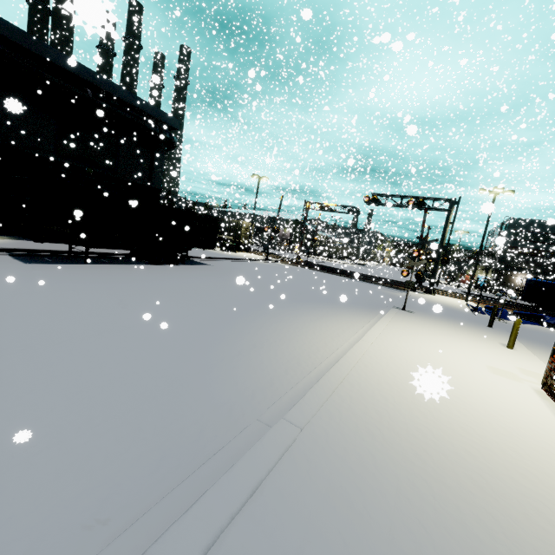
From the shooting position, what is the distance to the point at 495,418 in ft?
16.8

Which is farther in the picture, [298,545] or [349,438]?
[349,438]

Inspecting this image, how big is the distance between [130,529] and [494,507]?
3805 mm

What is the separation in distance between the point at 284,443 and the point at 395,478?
1369 millimetres

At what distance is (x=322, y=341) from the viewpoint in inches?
333

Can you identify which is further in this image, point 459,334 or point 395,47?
point 459,334

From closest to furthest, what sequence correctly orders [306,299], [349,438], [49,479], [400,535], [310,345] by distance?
[400,535] → [49,479] → [349,438] → [310,345] → [306,299]

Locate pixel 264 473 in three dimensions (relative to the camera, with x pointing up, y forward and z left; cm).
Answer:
(-211, 300, 15)

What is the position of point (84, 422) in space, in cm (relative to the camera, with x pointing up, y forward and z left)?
(-190, 364, 253)

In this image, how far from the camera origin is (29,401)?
3.83 metres

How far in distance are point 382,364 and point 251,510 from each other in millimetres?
5005

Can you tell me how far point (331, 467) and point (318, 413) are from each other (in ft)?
3.40

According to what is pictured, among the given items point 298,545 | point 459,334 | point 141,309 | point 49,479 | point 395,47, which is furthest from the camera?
point 459,334

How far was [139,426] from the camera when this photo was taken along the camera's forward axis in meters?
3.75

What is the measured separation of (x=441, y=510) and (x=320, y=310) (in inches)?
382

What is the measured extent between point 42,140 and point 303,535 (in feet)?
74.2

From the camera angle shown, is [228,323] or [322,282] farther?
[322,282]

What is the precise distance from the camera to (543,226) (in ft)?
174

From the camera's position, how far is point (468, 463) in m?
3.78

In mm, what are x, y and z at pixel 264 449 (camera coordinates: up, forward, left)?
(-2060, 3320, 150)

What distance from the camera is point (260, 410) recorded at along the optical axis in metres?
4.54

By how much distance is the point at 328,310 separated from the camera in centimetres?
1273

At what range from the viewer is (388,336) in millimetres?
9258
